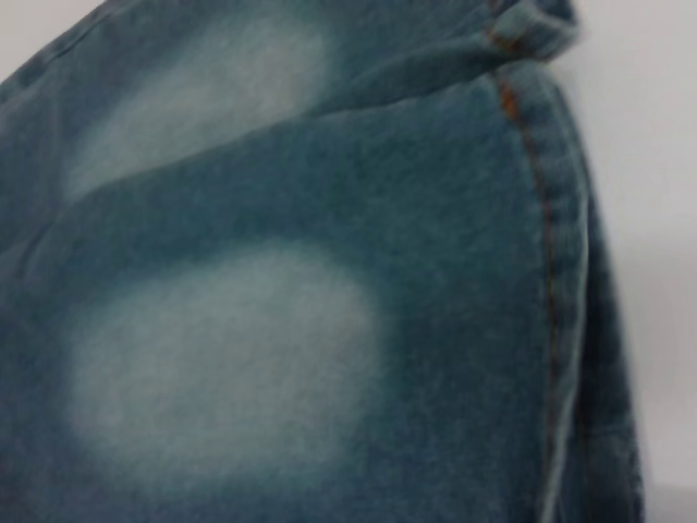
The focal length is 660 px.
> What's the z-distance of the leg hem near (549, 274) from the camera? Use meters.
0.209 meters
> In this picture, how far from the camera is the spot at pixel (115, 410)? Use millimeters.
305 millimeters
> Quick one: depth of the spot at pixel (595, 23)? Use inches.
8.7 inches
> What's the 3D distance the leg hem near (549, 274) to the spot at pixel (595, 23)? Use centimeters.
8.6 centimeters
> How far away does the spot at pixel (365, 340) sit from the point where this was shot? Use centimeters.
24.0 centimeters
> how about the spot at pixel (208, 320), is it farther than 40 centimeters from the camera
no
